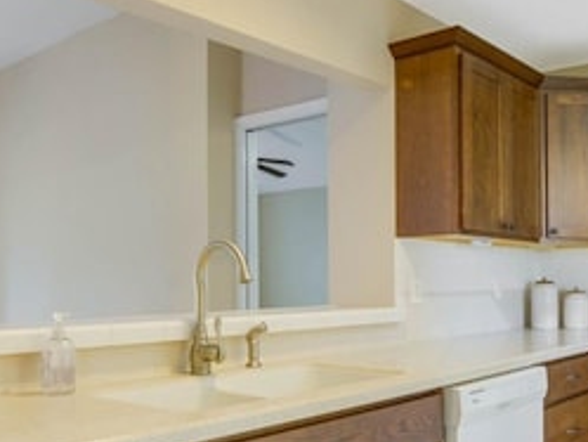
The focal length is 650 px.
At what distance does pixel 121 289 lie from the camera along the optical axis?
13.2 feet

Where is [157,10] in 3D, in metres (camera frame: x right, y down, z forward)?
(-0.38, -0.60, 2.10)

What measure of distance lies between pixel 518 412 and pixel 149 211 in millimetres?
2461

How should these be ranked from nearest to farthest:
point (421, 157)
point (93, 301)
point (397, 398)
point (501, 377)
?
point (397, 398), point (501, 377), point (421, 157), point (93, 301)

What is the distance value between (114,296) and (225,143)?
3.79 ft

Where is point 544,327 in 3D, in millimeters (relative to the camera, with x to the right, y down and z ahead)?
(1369, 578, 3354)

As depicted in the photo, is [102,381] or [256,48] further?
[256,48]

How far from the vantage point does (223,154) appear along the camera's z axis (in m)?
3.74

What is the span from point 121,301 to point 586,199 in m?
2.68

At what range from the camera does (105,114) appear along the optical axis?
4289 mm

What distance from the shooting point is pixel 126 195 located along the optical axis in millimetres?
4060

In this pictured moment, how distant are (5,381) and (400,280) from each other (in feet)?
5.17

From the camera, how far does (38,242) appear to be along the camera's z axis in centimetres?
471

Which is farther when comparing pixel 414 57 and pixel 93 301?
pixel 93 301

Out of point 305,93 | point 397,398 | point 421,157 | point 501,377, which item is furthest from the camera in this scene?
point 305,93

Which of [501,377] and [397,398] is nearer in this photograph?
[397,398]

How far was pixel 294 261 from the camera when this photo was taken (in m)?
6.27

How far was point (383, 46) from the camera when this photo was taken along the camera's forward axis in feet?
9.22

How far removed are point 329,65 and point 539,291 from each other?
1.75m

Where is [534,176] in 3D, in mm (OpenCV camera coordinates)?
(1176, -214, 3068)

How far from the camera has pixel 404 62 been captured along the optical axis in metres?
2.80

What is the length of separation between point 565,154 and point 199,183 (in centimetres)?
191

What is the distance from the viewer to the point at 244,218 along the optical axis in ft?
12.2
